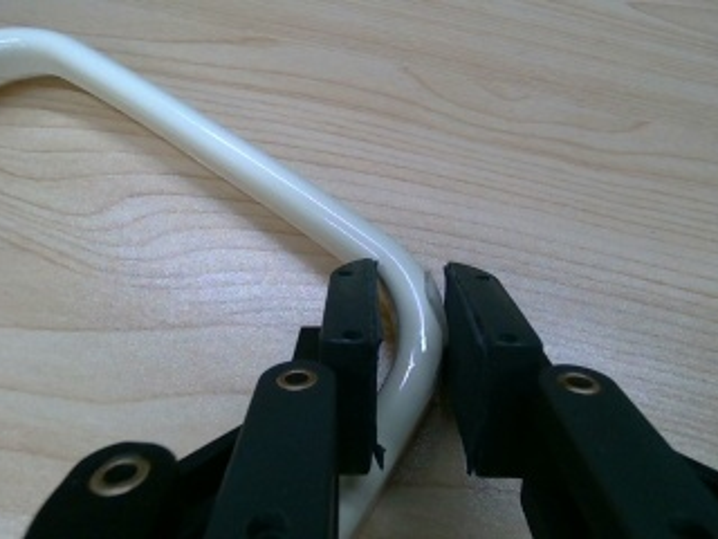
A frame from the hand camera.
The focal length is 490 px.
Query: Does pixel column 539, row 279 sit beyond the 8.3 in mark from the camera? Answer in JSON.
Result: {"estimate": false}
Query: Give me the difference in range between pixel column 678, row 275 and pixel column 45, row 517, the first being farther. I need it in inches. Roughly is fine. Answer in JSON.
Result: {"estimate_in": 3}
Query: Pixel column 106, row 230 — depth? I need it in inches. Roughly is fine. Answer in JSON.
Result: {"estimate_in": 5}
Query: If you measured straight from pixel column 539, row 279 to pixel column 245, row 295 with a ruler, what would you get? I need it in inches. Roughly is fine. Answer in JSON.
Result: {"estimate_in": 3}
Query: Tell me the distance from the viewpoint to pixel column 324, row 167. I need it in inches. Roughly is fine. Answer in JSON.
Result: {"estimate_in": 5}
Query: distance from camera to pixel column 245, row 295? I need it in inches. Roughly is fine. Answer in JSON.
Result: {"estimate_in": 5}
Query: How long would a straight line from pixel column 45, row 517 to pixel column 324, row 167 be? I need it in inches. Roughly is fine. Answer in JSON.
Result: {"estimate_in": 4}
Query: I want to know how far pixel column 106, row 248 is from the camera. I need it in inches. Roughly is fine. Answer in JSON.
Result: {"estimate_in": 5}
